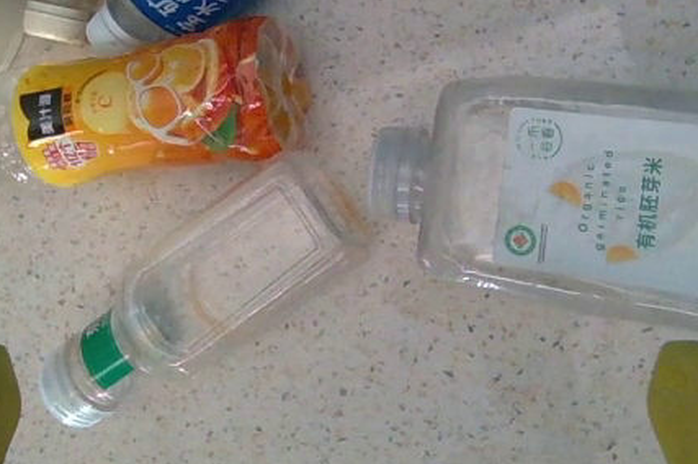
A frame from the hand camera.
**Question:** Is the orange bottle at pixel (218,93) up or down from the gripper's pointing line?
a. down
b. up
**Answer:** a

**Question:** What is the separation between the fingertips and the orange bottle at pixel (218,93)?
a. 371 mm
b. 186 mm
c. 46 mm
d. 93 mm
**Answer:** b

